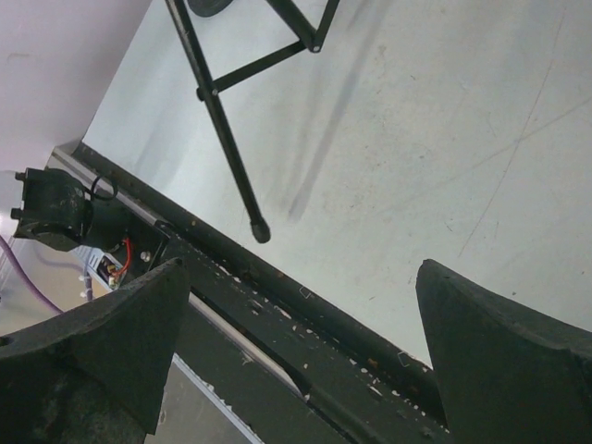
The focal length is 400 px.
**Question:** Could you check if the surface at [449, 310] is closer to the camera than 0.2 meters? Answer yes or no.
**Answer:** Yes.

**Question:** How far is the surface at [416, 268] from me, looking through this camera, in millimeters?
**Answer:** About 359 millimeters.

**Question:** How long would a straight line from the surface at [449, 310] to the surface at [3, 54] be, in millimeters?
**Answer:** About 814 millimeters.

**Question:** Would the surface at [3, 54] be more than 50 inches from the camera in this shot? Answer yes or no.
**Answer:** No.

